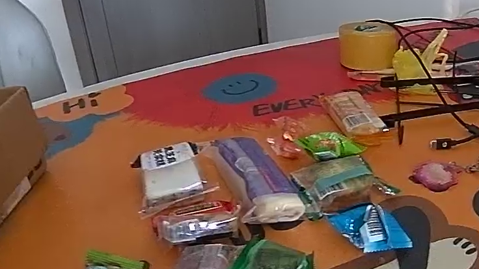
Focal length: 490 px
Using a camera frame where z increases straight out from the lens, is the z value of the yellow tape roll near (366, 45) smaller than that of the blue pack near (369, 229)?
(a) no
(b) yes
a
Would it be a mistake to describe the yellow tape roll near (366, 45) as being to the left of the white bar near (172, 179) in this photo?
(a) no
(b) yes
b
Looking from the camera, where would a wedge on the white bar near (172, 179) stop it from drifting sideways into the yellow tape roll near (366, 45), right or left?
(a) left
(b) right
b
